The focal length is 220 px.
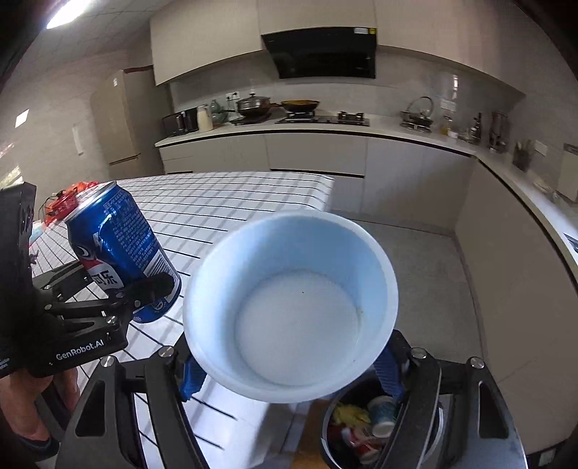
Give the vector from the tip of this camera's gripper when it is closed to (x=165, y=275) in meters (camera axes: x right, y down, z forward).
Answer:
(-0.088, -0.018, 0.007)

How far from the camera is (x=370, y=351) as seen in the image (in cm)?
6.7

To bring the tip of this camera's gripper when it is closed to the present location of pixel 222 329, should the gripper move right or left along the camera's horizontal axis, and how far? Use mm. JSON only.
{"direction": "left", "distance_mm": 34}

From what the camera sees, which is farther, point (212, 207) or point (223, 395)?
point (212, 207)

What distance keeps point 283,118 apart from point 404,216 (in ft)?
4.436

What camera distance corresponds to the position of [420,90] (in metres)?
1.314

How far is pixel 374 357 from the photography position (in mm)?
65

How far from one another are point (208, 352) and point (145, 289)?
75 mm

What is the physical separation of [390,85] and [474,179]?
1.059 metres

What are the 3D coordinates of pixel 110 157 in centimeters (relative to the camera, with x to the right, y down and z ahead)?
(-226.6, -115.5, 191.4)

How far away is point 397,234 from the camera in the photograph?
167.8 cm

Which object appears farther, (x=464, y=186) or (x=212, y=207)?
(x=464, y=186)

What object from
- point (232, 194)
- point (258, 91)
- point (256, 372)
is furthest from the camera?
point (258, 91)

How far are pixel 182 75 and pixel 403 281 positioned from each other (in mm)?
2775

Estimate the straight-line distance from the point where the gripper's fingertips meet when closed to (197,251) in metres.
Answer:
0.282

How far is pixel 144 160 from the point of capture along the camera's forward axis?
6.229 ft

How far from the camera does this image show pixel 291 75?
1.558 metres

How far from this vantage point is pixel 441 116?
4.555 feet

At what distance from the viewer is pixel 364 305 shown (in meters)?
0.101

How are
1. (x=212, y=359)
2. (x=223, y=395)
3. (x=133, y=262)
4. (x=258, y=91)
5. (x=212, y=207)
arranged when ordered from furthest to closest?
(x=258, y=91) → (x=212, y=207) → (x=223, y=395) → (x=133, y=262) → (x=212, y=359)

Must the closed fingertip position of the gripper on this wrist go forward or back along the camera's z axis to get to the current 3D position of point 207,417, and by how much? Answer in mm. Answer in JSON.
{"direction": "forward", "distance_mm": 36}

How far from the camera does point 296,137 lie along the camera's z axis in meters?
1.506

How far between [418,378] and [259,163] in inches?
74.28

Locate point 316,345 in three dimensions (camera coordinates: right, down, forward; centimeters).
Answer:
(1.3, 4.8, 10.3)

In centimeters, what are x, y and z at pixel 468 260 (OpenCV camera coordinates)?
(129.8, 8.3, 123.4)

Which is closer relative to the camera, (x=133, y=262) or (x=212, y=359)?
(x=212, y=359)

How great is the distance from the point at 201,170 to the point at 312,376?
2.239 metres
